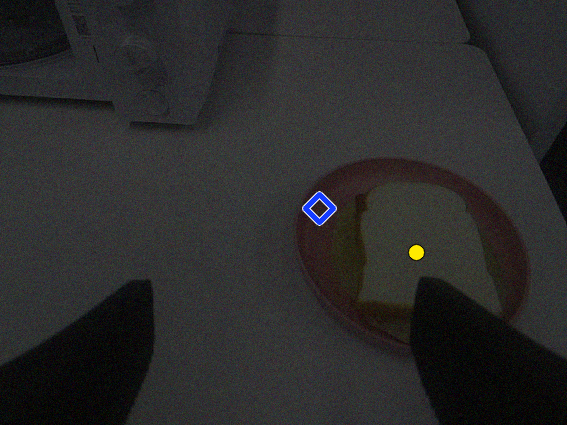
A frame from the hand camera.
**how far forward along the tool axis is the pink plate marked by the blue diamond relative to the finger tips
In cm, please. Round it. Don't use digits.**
thirty-one centimetres

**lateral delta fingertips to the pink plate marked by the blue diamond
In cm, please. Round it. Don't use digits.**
four centimetres to the right

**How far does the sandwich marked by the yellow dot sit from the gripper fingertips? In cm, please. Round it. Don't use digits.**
twenty-seven centimetres

